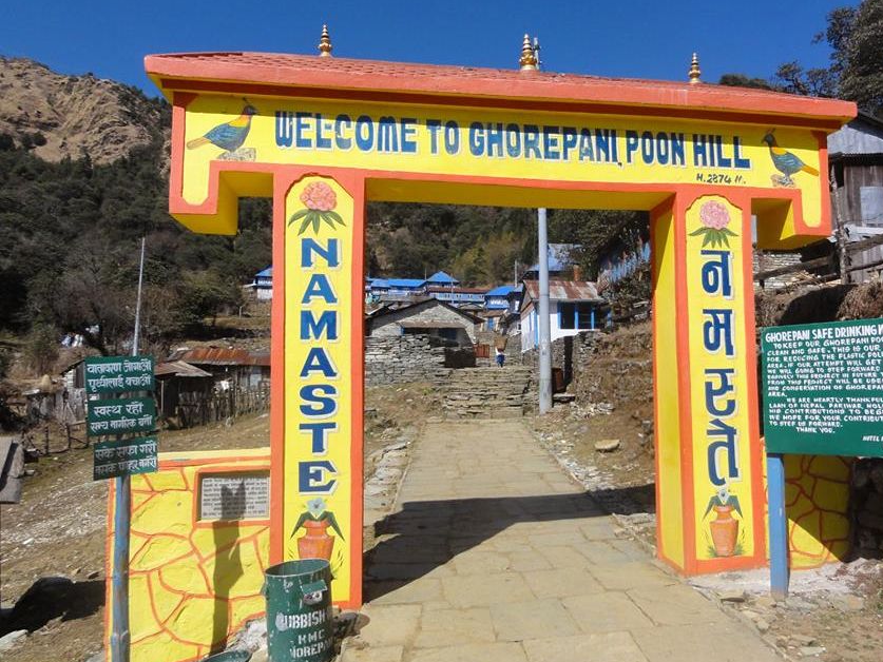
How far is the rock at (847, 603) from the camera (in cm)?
442.6
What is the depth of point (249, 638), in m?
4.37
